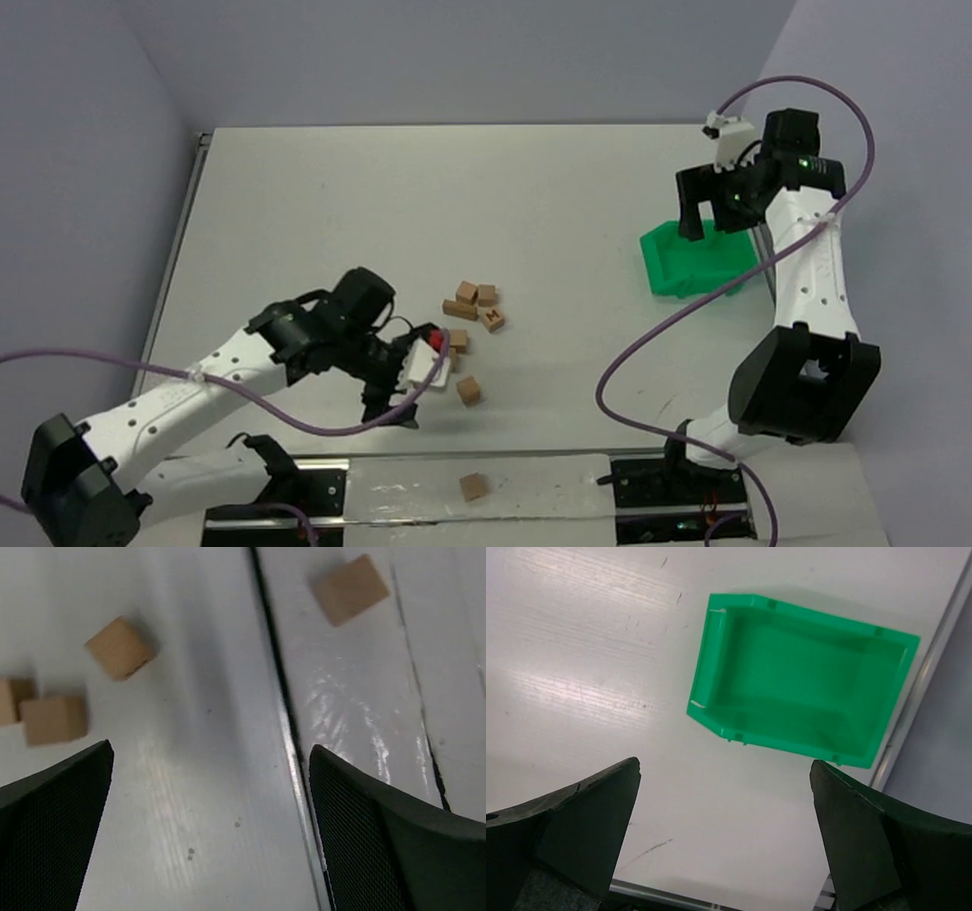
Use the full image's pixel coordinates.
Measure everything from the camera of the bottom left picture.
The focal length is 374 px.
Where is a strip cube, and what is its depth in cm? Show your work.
Position in the image: (350, 589)
Endpoints: (319, 605), (377, 572)
Size in pixels = √((377 − 319)² + (605 − 572)²) = 67 px
Actual size ≈ 4.1 cm
Depth = focal length × actual size / size in pixels = 374 × 4.1 / 67 = 22.9 cm
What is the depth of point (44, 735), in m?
0.236
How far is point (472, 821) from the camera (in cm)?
7.9
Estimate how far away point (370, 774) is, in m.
0.268
